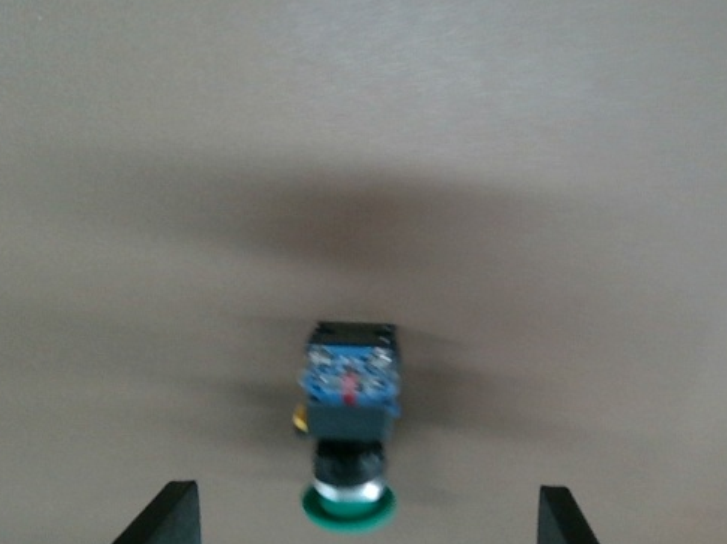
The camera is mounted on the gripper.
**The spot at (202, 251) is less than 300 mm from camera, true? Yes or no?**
yes

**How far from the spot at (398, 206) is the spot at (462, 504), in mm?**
139 mm

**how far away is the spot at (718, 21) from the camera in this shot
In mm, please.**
204 mm

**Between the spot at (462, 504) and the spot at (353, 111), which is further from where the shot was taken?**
the spot at (462, 504)

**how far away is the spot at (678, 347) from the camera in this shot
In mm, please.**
233 mm

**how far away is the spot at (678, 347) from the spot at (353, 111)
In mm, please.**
165 mm

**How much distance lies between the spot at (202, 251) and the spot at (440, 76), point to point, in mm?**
116 mm

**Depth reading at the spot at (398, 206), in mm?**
229 mm

